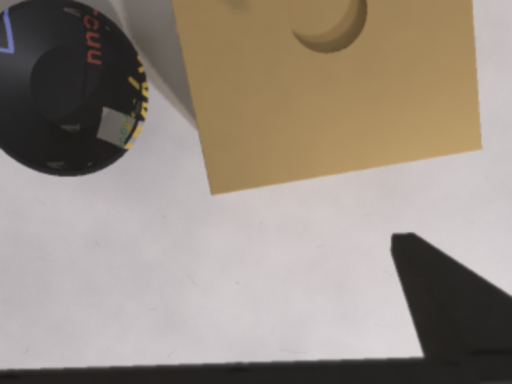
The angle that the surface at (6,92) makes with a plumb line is 48 deg.
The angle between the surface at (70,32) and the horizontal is 42 deg.
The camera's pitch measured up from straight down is 15 deg.
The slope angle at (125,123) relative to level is 44 deg.
